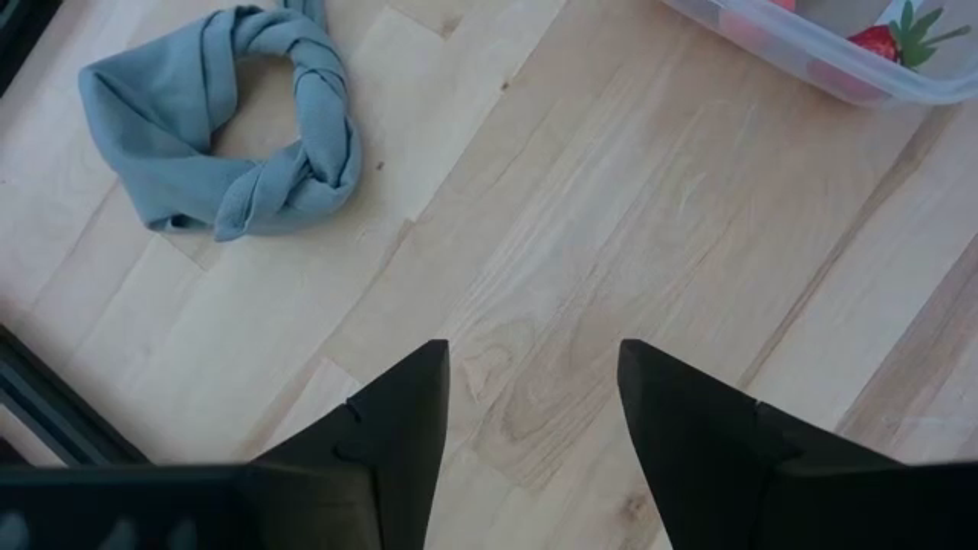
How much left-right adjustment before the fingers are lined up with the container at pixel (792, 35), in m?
0.115 m to the right
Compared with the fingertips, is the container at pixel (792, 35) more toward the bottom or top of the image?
top
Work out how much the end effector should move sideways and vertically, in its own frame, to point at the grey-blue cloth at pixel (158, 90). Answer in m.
0.204 m to the left, 0.062 m up
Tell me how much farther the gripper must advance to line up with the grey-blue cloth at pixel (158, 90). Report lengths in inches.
around 8.1 in
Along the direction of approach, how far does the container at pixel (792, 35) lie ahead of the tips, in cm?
around 13.3 cm
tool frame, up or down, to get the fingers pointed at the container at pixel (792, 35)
up
